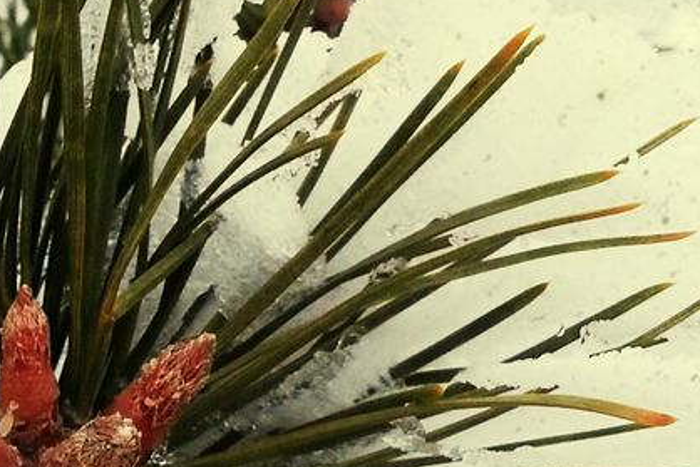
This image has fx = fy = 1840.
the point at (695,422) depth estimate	0.17 m
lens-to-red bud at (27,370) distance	0.15 m
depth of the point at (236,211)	0.16 m
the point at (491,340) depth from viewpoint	0.17 m
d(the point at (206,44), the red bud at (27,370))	0.03 m
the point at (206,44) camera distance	0.16 m
